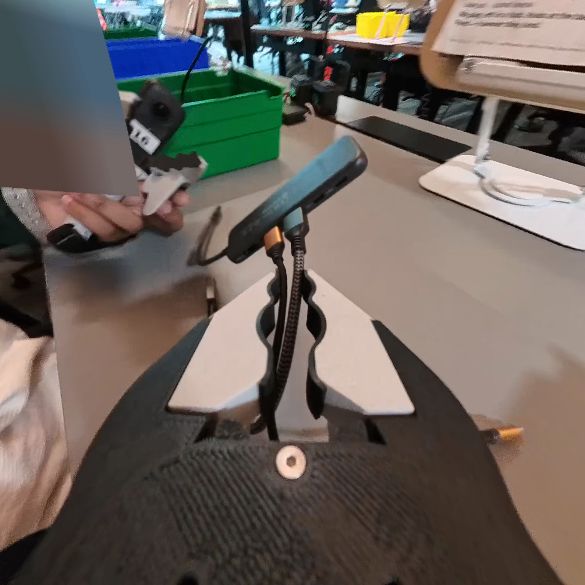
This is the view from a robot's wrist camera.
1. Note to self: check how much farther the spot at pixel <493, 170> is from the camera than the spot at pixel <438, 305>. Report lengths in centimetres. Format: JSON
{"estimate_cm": 16.0}
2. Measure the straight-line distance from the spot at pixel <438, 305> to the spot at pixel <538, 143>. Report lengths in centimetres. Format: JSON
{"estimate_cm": 304.0}
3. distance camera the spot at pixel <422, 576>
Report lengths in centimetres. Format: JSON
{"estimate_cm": 3.7}
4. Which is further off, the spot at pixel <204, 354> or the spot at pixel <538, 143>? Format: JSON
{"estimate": "spot at pixel <538, 143>"}
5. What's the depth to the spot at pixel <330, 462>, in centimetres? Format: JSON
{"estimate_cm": 5.0}
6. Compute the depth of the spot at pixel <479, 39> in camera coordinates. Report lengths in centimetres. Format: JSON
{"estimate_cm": 25.1}
